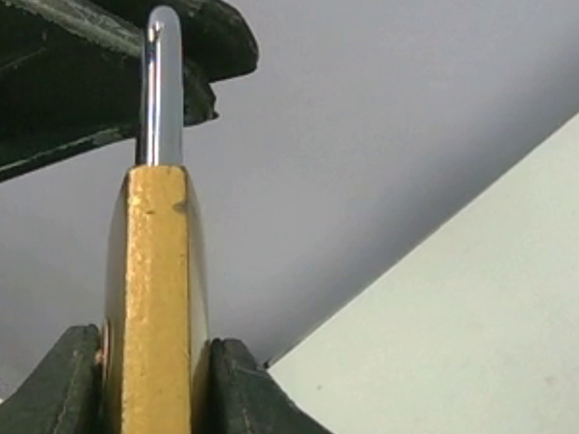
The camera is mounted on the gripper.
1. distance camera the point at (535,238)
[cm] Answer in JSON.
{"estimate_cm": 76.5}
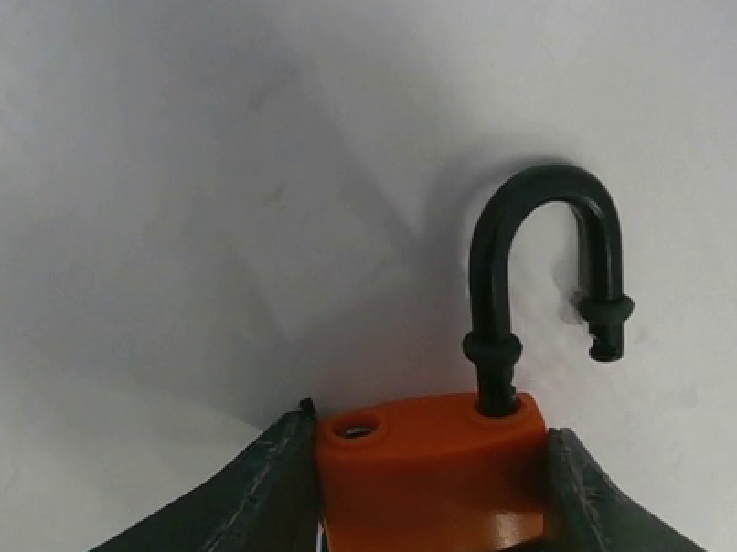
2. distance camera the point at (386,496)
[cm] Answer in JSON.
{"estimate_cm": 13.6}
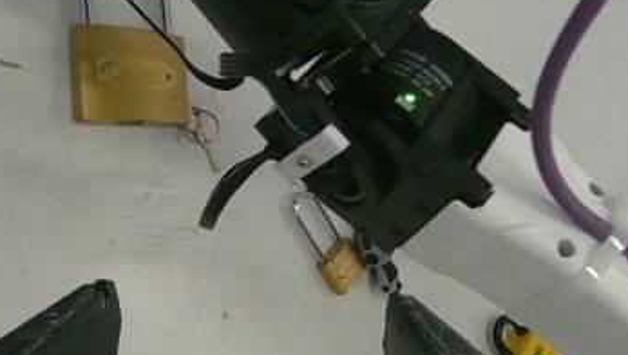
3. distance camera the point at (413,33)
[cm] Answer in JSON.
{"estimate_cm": 31.4}
